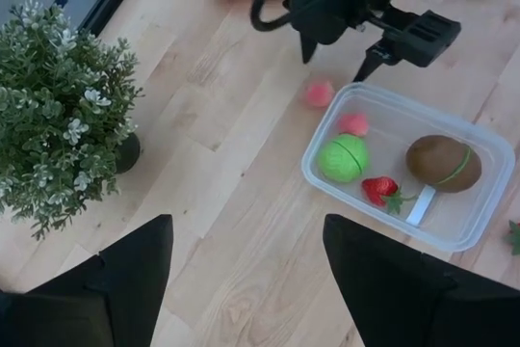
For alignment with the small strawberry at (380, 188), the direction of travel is right.
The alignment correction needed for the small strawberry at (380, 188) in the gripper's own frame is 15.6 cm to the right and 6.7 cm down.
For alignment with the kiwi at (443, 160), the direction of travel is right.
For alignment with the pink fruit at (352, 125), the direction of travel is right.
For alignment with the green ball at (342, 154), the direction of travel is right.
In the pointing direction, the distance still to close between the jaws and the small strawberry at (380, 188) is 20.5 cm.
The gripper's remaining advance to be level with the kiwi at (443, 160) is 19.1 cm.
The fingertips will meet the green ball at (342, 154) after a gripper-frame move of 11.5 cm to the right, 3.4 cm down and 21.8 cm forward.
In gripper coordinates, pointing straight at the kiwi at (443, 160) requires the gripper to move down.
